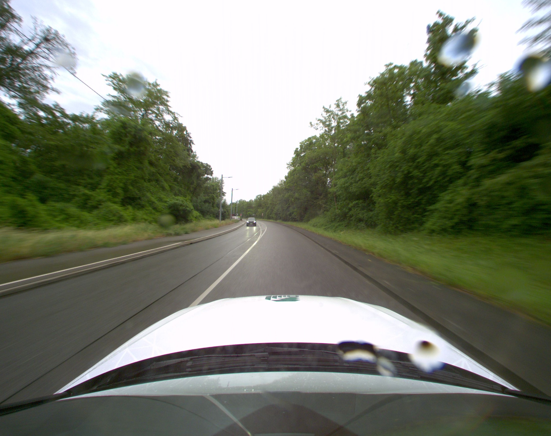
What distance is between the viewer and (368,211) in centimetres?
1678

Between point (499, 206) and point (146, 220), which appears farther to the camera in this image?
point (146, 220)

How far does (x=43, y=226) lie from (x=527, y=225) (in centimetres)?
2185

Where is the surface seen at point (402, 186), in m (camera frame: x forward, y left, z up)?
(13.28, -7.96, 1.91)

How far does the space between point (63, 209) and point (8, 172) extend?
3.37m

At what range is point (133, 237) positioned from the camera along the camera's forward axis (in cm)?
1169

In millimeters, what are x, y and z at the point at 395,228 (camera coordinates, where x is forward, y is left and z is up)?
(12774, -7204, -726)

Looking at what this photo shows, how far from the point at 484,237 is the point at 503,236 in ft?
1.84

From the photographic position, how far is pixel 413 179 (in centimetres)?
1116

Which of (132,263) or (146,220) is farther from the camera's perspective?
(146,220)

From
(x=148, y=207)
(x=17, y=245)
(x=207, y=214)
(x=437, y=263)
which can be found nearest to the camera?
(x=437, y=263)

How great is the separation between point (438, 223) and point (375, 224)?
7.44 meters

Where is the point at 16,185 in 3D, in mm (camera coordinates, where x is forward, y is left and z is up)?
(12733, 16262, 1902)

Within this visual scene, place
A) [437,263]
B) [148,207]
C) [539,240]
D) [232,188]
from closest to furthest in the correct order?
[437,263] → [539,240] → [148,207] → [232,188]

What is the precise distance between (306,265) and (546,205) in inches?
311

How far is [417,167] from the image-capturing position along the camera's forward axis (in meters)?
10.9

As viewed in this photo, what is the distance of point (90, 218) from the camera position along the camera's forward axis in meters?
13.4

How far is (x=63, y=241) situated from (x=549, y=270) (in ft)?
48.3

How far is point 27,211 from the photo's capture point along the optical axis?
421 inches

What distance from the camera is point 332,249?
9144 mm

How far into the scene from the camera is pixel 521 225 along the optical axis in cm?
674

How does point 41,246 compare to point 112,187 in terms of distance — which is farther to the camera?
point 112,187

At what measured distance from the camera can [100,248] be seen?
9328mm
